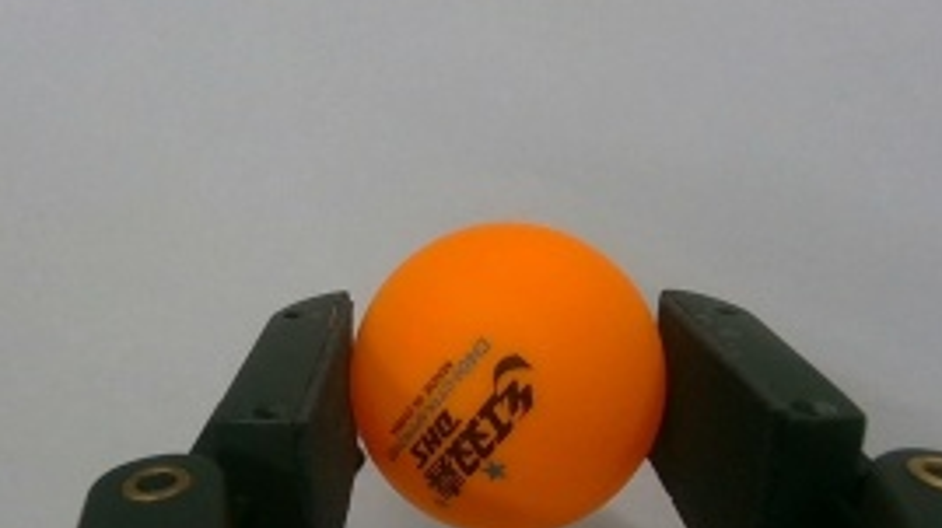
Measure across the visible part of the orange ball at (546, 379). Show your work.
True size ~ 3.9 cm
Edges: (351, 379), (663, 379)
Size in the image = 663 - 351 = 312 px
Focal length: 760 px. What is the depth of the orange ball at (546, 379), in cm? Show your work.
Distance from the camera = focal length * true size / size in the image = 760 * 3.9 / 312 = 9.5 cm
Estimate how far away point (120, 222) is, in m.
0.20
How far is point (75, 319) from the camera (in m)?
0.18
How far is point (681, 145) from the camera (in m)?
0.18
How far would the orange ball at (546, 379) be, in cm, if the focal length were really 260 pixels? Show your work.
Distance from the camera = focal length * true size / size in the image = 260 * 3.9 / 312 = 3.2 cm
